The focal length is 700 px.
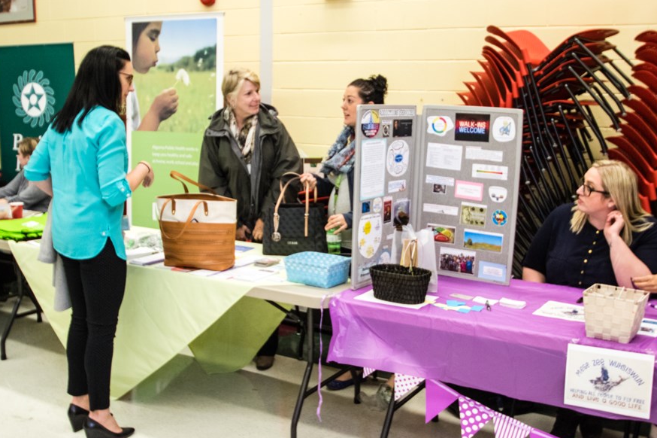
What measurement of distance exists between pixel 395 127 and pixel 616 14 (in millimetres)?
1425

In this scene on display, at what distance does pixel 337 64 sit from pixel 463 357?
92.1 inches

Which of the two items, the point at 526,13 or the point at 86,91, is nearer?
the point at 86,91

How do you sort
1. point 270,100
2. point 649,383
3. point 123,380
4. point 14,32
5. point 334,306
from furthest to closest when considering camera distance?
point 14,32
point 270,100
point 123,380
point 334,306
point 649,383

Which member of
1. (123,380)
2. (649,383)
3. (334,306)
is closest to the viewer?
(649,383)

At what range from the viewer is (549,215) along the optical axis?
2976 mm

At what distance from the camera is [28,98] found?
5.75 m

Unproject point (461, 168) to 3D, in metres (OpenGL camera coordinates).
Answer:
(0.54, 0.21, -2.86)

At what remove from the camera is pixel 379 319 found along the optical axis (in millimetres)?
2556

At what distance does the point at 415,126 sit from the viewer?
9.62ft

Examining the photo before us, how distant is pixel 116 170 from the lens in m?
2.66

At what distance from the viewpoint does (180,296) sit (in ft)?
9.73

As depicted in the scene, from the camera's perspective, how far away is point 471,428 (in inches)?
95.6

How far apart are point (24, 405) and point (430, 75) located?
269 centimetres

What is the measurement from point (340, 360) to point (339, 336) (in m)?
0.09

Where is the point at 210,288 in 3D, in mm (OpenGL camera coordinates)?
(-483, -285, -2872)

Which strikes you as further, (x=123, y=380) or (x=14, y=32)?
(x=14, y=32)

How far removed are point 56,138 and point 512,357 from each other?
1.89 meters

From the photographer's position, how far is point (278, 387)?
3530mm

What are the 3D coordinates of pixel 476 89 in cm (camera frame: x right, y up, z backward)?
(75, 65, -352)

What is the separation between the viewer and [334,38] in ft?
13.8

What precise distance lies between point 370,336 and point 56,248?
1.31 m

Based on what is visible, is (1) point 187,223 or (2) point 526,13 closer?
(1) point 187,223
